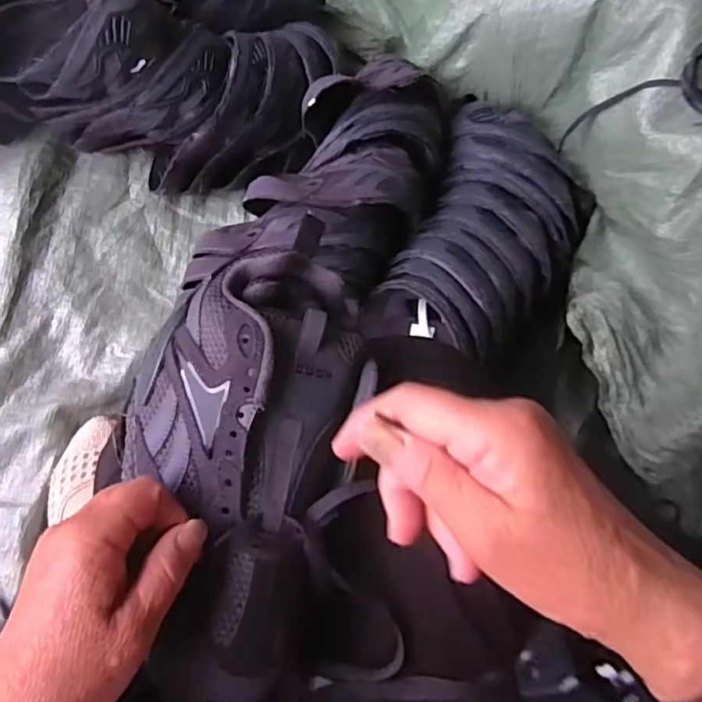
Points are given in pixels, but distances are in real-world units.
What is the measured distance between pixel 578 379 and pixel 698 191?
9.98 inches

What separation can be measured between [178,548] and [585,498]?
0.18 metres

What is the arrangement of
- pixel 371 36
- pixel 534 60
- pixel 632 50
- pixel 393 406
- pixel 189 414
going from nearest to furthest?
1. pixel 393 406
2. pixel 189 414
3. pixel 632 50
4. pixel 534 60
5. pixel 371 36

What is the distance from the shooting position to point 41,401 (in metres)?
0.70

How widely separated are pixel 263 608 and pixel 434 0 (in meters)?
0.94

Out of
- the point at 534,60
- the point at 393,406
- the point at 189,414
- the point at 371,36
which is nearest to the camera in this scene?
the point at 393,406

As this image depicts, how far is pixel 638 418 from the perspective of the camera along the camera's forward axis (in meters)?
0.72

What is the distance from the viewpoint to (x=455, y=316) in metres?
0.68

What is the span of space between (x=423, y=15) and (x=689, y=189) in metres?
0.49

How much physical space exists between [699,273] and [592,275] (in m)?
0.11

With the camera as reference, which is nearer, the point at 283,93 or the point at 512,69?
the point at 283,93

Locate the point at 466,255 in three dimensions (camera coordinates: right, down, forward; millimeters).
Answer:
(120, -111, 700)

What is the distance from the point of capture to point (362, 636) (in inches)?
15.32

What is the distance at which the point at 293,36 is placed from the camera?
731 millimetres

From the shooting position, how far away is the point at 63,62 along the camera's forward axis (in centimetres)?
57.7

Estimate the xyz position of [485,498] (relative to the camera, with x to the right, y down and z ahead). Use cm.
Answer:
(4.7, 5.2, 25.9)

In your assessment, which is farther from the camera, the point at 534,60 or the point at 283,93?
the point at 534,60

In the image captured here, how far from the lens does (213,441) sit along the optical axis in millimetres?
332

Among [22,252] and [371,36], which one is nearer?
[22,252]

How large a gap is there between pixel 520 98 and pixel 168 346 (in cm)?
68.2

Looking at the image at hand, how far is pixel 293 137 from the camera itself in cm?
74.2

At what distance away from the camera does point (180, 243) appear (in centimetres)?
78.0

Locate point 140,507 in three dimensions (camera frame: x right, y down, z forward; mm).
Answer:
(-105, 74, 301)
